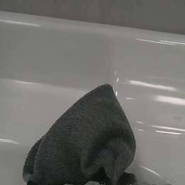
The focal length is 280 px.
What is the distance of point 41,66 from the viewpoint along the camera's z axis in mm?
299

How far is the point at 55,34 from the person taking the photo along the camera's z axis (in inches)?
11.27

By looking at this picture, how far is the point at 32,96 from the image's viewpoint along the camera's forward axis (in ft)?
0.96

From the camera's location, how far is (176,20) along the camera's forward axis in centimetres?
29.0

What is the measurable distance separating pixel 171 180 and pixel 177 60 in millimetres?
125

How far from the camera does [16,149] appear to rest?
0.772 feet

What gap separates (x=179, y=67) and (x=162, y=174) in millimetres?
116

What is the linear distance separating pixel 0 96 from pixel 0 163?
0.08 meters

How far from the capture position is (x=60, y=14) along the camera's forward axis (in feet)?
0.97

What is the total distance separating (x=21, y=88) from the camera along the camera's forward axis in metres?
0.30

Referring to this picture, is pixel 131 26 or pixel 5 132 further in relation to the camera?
pixel 131 26

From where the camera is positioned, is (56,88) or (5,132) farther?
(56,88)

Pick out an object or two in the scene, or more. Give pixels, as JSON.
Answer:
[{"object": "towel", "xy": [81, 144]}]

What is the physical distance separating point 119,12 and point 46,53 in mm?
87

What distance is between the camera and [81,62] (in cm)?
29.4

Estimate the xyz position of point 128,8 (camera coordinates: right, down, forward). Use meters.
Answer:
(0.037, -0.085, 0.287)

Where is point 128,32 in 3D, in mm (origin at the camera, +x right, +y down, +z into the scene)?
(37, -61, 288)
